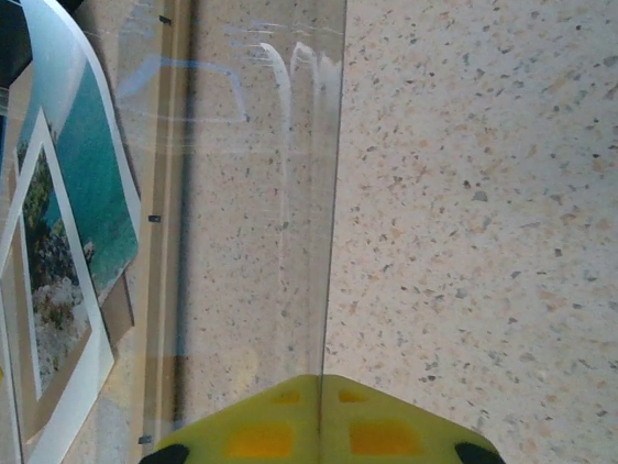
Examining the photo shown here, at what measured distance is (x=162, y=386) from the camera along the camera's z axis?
0.264m

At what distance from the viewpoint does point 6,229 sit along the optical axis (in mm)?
650

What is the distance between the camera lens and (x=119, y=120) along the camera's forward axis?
0.388m

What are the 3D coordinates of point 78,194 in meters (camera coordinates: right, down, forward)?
(-0.233, -0.038, 0.437)

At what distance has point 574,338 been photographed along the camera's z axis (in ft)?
0.420

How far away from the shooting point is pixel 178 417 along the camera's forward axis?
0.271 m

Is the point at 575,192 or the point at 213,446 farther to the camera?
the point at 575,192

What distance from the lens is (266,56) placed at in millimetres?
247

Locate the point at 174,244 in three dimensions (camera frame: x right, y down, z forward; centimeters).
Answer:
(-8.7, 0.8, 27.8)

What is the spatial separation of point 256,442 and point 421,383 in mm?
106

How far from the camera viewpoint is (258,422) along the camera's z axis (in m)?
0.070

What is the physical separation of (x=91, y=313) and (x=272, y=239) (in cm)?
24.5

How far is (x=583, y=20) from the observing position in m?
0.135

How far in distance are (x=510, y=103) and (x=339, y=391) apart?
12.0cm

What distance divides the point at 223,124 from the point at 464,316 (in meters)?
0.187

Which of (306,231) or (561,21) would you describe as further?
(306,231)

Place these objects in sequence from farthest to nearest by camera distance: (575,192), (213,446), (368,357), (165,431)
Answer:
(165,431) → (368,357) → (575,192) → (213,446)
